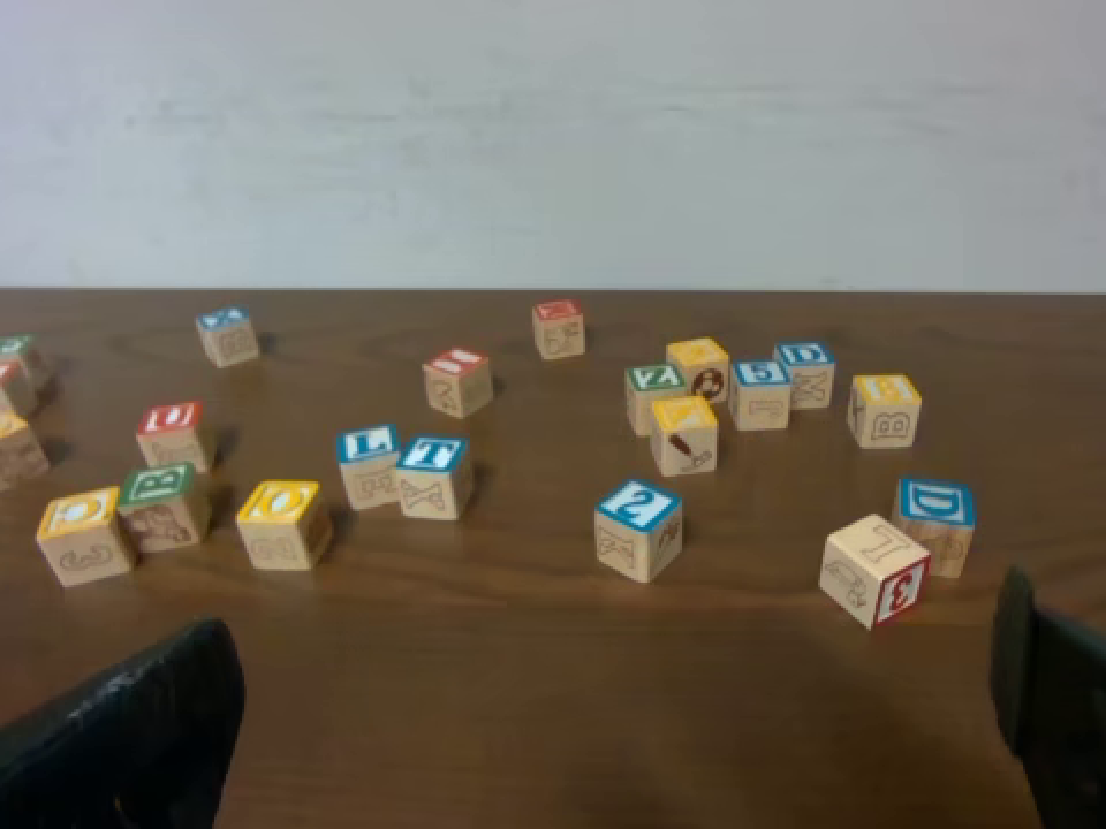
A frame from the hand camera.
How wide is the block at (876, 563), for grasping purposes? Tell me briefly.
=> Roughly 1.8 in.
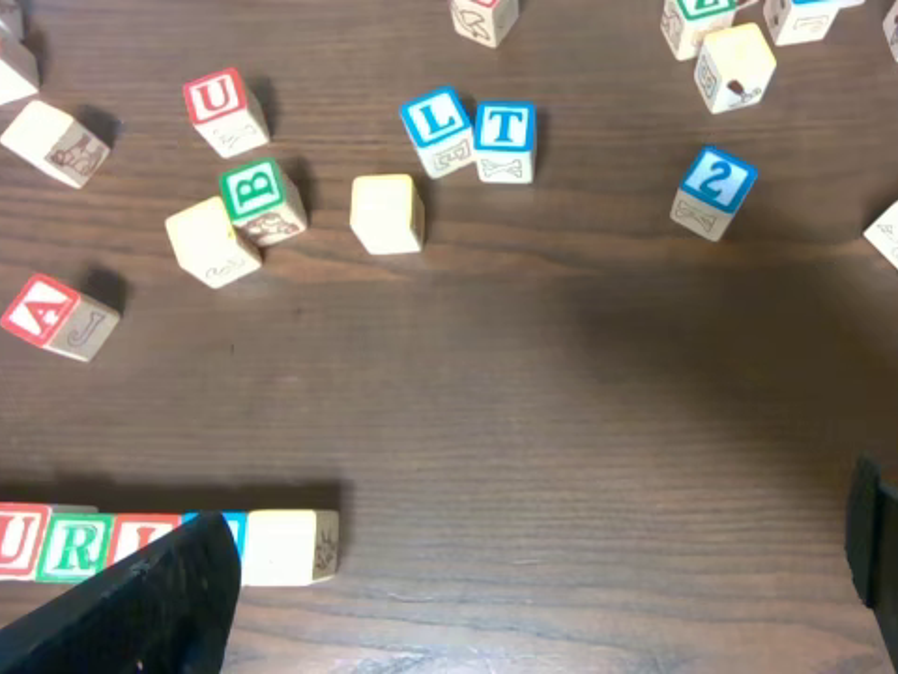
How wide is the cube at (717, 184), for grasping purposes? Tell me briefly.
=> Roughly 1.1 in.
